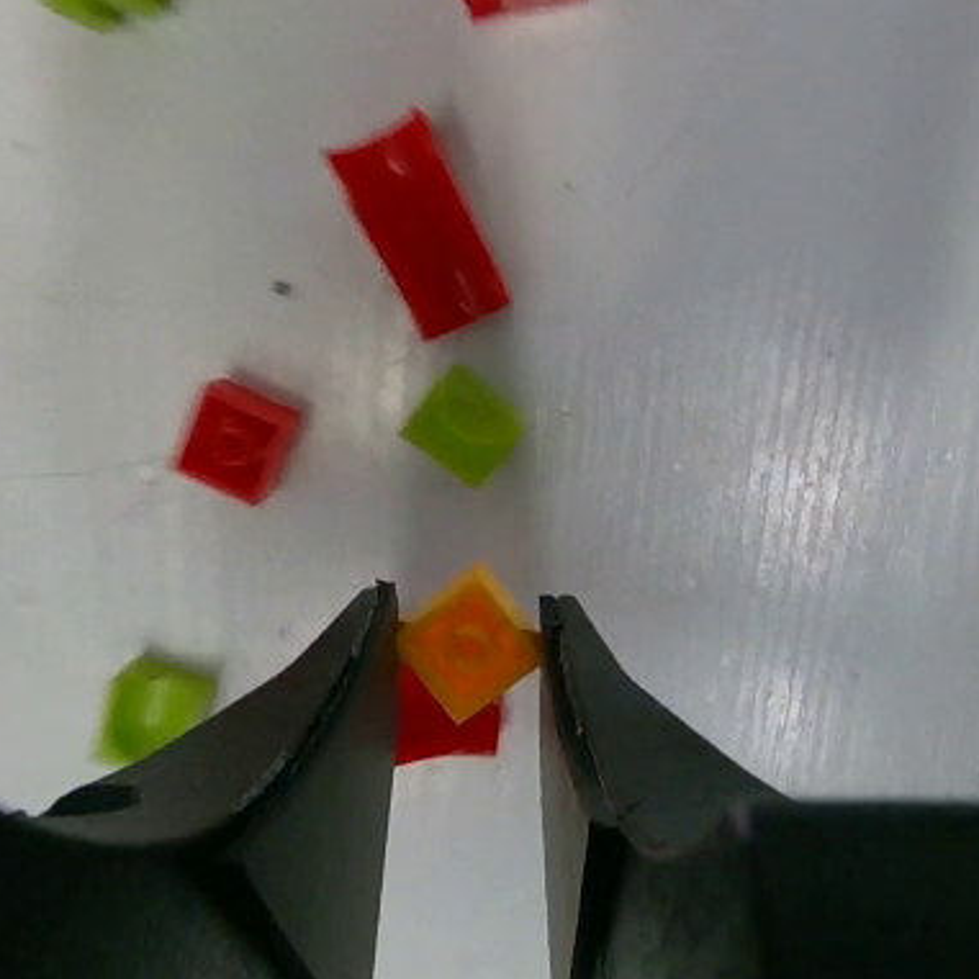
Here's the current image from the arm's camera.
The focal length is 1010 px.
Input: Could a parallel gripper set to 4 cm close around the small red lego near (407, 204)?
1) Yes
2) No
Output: 1) Yes
